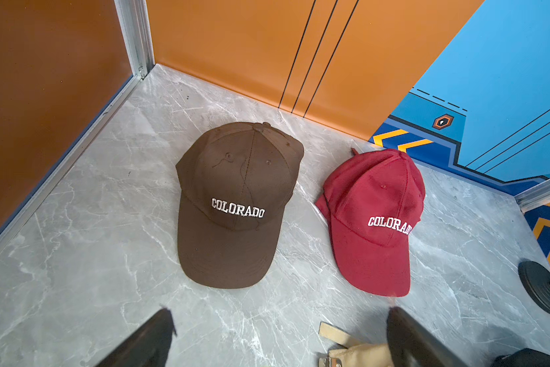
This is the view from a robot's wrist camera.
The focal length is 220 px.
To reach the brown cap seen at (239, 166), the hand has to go left.
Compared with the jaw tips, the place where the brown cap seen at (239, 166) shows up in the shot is higher.
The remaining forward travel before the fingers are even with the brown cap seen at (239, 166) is 0.214 m.
